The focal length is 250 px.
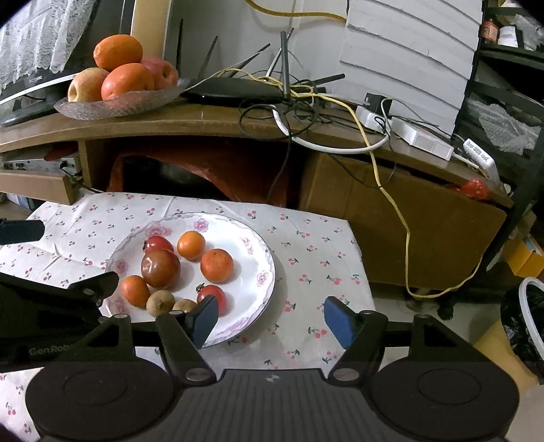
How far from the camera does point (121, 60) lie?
0.922ft

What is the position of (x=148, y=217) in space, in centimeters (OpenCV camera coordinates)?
(-18.7, -3.3, 34.3)

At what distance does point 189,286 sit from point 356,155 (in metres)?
0.291

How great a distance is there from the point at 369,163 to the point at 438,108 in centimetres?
46.0

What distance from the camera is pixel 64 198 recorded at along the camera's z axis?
1.083ft

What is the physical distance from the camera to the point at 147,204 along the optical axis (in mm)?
365

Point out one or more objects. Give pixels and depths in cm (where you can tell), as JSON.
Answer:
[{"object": "dark bin", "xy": [527, 323]}, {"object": "white floral plate", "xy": [252, 252], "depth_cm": 28.5}, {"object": "dark red-brown fruit", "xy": [160, 268], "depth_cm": 23.0}, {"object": "cardboard box", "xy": [522, 256]}, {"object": "black router", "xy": [238, 92], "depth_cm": 40.3}, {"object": "wooden shelf", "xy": [211, 122], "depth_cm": 31.0}]

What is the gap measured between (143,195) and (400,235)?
1.476 feet

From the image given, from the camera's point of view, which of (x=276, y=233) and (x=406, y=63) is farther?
(x=406, y=63)

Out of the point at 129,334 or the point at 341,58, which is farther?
the point at 341,58

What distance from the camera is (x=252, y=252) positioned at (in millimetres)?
285

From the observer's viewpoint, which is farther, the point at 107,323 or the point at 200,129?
the point at 200,129

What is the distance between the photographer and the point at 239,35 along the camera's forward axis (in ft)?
1.696

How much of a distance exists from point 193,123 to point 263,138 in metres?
0.104

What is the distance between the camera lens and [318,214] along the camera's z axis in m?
0.409

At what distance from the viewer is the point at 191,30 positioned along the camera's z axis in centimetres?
49.5

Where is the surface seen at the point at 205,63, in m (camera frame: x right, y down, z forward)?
(-0.168, -0.434, 0.496)

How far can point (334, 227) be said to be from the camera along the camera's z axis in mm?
375
